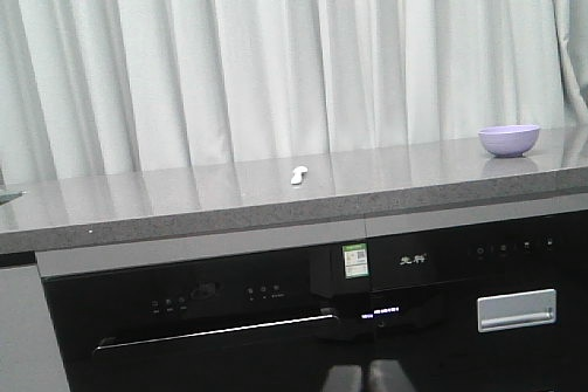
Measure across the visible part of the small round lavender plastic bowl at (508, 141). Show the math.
Physical size ≈ 11.2 cm
Opposite edges: (482, 142), (536, 140)
Size in pixels = √((536 - 482)² + (142 - 140)²) = 54 px
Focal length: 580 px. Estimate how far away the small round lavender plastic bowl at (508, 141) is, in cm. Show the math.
Depth = focal length × physical size / size in pixels = 580 × 11.2 / 54 = 120.3 cm
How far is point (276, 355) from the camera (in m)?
1.129
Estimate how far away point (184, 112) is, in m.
1.594
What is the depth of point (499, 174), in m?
1.099
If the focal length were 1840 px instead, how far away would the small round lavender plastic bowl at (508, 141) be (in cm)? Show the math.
Depth = focal length × physical size / size in pixels = 1840 × 11.2 / 54 = 381.6 cm
